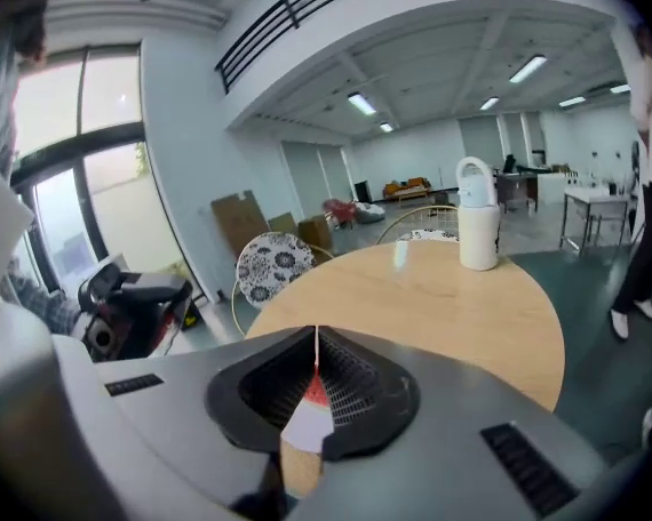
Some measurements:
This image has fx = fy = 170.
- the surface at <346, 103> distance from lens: 2.6 metres
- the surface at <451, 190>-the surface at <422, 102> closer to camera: the surface at <422, 102>
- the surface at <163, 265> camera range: 1.8 metres
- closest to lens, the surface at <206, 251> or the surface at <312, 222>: the surface at <206, 251>
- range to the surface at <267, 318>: 0.4 metres
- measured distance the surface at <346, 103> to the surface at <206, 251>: 3.7 metres
